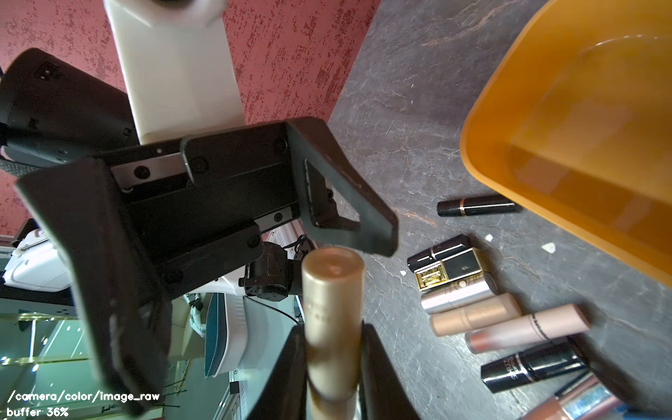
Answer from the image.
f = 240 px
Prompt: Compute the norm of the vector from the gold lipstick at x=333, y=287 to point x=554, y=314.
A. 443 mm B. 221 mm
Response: B.

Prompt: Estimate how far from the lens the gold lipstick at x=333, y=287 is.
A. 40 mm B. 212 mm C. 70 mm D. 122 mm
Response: C.

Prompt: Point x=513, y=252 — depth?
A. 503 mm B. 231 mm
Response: B.

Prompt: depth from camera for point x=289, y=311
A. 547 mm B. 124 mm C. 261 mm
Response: A.

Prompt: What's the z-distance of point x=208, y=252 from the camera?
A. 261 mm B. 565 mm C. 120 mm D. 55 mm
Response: C.

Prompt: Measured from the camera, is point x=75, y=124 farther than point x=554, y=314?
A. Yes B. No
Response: B.

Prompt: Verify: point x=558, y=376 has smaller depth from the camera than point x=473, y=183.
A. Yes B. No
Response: A.

